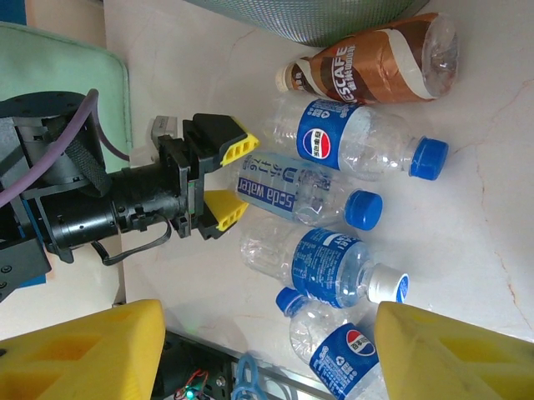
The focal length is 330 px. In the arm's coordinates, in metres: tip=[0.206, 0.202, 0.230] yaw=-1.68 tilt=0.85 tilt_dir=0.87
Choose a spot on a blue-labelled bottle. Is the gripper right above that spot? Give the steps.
Blue-labelled bottle: pixel (304, 192)
Where the gripper would land: (462, 237)
Offset right in the picture ≈ -0.112 m
Offset up in the picture ≈ 0.034 m
Picture right, in the arm's axes = (cos(yaw), sin(yaw)) = (cos(-1.68), sin(-1.68)) = (-0.109, -0.994)
Picture up, in the arm's axes = (-sin(yaw), cos(yaw)) = (0.994, -0.109)
Move = offset right × picture right + offset up × picture up = -0.112 × (-0.109, -0.994) + 0.034 × (0.994, -0.109) = (0.046, 0.108) m
New position = tip + move = (0.206, 0.202) + (0.046, 0.108) = (0.252, 0.310) m
Distance to move = √(0.046² + 0.108²) = 0.117 m
Lined up (within 0.02 m)? 0.117 ≥ 0.02, so no
